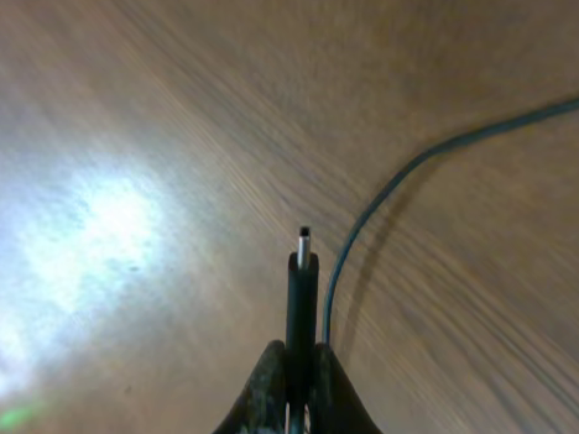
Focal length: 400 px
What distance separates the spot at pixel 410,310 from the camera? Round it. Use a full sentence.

The distance between the camera and the spot at pixel 410,310 comes out to 19 centimetres.

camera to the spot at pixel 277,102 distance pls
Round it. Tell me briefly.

The spot at pixel 277,102 sits 23 centimetres from the camera.

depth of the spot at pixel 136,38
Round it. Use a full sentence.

From the lens, the spot at pixel 136,38 is about 28 centimetres away.

